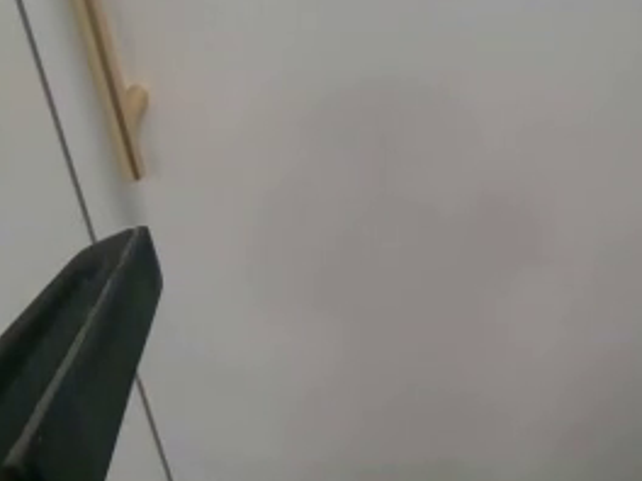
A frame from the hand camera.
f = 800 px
sensor-to-pixel (635, 324) distance (inches): 15.5
camera distance difference pixel (317, 249) vs pixel (426, 54) (inches): 2.5
pixel (52, 185) camera depth (inches): 14.4
closer one (pixel (368, 423), pixel (178, 146)): pixel (178, 146)
range pixel (635, 324) to pixel (178, 146) (inches): 9.5
camera-to-pixel (635, 49) distance (inches): 12.0
